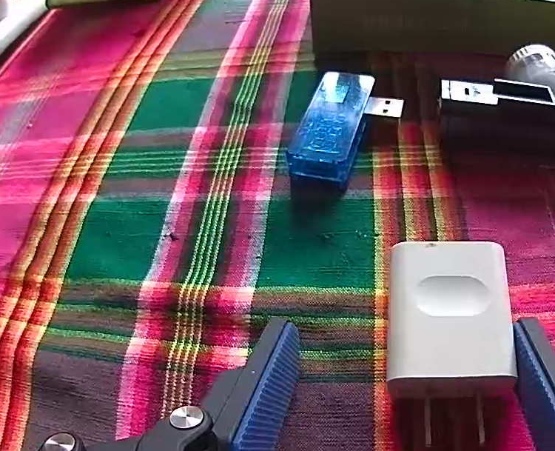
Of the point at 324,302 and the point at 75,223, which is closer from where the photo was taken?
the point at 324,302

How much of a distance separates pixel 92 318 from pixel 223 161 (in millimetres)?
78

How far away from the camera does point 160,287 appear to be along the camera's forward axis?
0.148 m

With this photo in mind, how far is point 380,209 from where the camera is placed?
0.502 ft

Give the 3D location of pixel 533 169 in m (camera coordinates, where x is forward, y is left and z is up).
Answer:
(0.152, -0.096, 0.021)

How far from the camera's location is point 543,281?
0.410ft

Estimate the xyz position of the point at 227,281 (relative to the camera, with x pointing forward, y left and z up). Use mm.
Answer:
(146, 16, -18)

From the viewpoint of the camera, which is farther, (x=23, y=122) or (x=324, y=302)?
(x=23, y=122)

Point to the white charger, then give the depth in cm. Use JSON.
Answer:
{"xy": [451, 318], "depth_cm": 10.4}

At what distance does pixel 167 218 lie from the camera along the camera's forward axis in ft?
0.546

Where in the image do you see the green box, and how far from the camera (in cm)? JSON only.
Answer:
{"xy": [506, 0], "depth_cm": 17.0}

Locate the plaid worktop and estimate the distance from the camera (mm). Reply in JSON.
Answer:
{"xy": [106, 226], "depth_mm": 169}

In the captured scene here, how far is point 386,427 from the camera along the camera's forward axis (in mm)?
110

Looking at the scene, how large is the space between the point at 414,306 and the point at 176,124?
5.37 inches

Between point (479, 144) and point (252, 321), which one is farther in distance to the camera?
point (479, 144)

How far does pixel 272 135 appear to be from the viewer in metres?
0.183

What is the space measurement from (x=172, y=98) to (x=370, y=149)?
0.334 feet

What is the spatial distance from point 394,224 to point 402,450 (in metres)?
0.074

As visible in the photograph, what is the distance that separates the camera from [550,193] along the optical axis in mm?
144

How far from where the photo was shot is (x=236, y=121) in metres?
0.193
